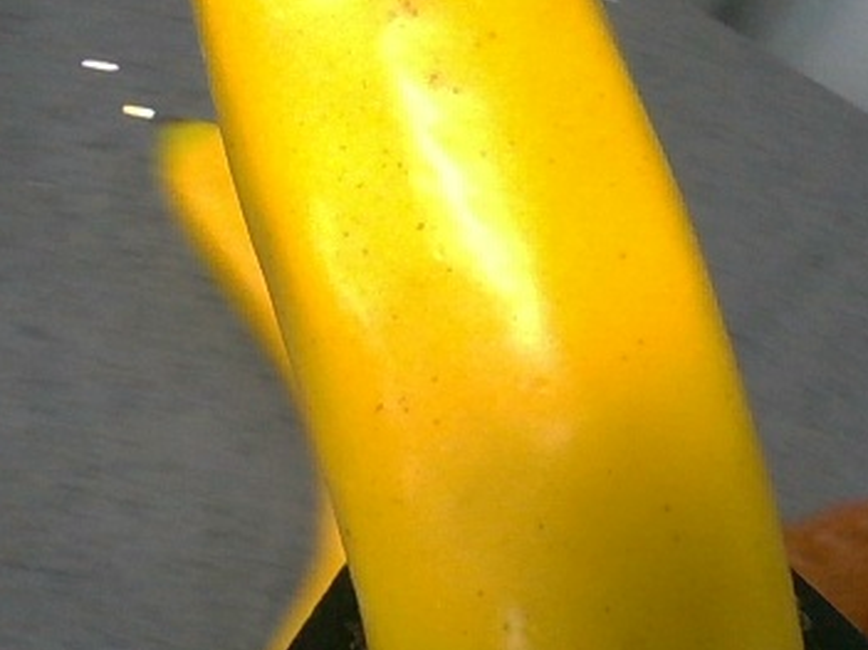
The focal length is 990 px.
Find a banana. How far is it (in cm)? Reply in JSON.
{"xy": [510, 357], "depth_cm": 6.9}
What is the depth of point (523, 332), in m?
0.07
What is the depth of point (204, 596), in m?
0.24
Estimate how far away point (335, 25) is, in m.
0.08
